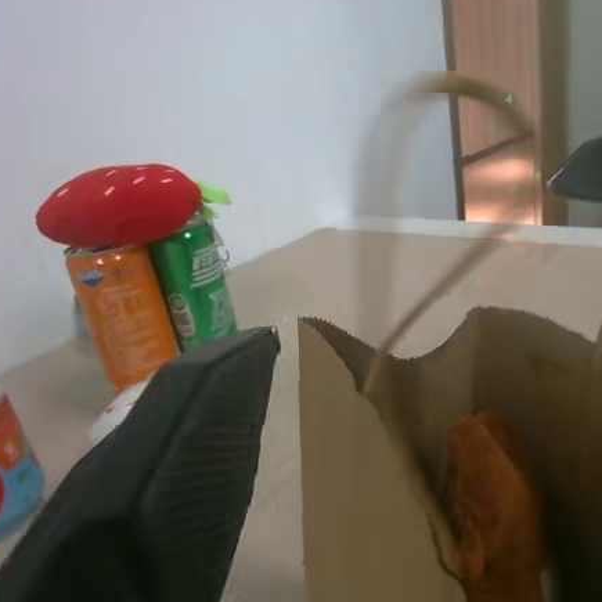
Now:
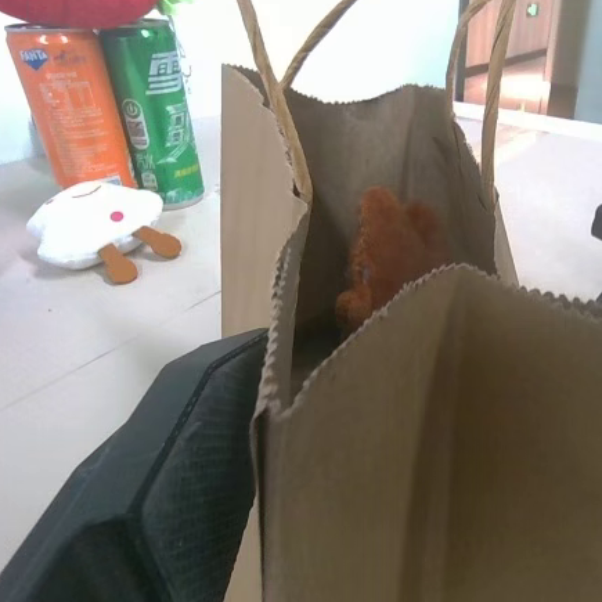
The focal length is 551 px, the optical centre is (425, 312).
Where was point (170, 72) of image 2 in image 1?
[211, 263]
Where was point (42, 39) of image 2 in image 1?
[99, 261]
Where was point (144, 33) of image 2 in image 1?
[187, 235]
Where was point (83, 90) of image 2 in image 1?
[136, 297]
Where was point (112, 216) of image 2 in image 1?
hidden
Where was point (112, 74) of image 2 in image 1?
[159, 274]
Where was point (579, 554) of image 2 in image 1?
out of view
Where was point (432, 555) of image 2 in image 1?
out of view
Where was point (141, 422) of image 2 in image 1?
on the gripper
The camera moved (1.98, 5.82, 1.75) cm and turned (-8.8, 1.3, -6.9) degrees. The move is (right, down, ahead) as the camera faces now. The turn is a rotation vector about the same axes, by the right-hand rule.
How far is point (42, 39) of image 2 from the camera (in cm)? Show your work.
Same point in image 1: (99, 261)
Lens distortion: small
Corrected for the turn = (99, 261) rotated by (8.8, -1.3, 6.9) degrees = (85, 131)
Disparity in y = 131 − 39 = 92 px
Pixels from centre = 131 − 312 = -181 px
Depth = (focal length × move down − pixels from centre × move ahead) / disparity = (551 × 5.82 − (-181) × 1.75) / 92 = (3206.82 − (-316.75)) / 92 = 3523.57 / 92 = 38.3 cm
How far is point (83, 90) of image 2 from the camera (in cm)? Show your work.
Same point in image 1: (136, 297)
Lens distortion: small
Corrected for the turn = (136, 297) rotated by (8.8, -1.3, 6.9) degrees = (123, 174)
Disparity in y = 174 − 90 = 84 px
Pixels from centre = 174 − 312 = -138 px
Depth = (focal length × move down − pixels from centre × move ahead) / disparity = (551 × 5.82 − (-138) × 1.75) / 84 = (3206.82 − (-241.5)) / 84 = 3448.32 / 84 = 41.1 cm
